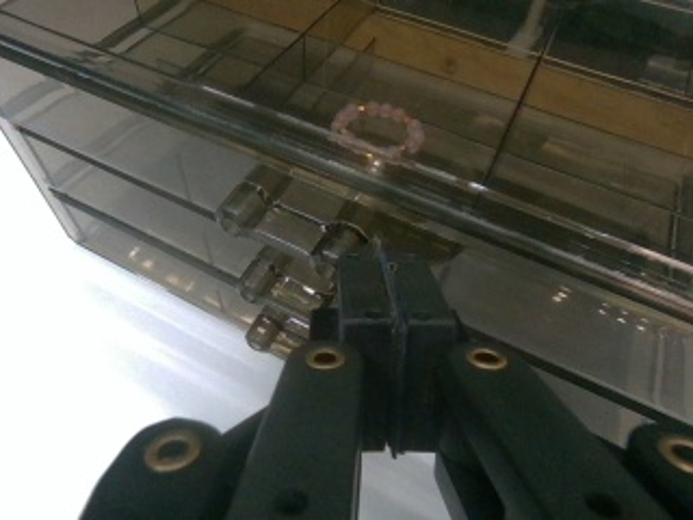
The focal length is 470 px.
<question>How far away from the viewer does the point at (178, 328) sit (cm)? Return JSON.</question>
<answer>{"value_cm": 18.8}</answer>
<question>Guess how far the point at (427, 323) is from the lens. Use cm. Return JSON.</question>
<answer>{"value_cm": 7.6}</answer>
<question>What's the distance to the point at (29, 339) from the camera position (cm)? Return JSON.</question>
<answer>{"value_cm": 18.0}</answer>
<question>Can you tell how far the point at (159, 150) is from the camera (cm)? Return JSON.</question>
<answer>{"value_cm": 12.5}</answer>
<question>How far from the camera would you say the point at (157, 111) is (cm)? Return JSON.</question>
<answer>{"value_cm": 11.2}</answer>
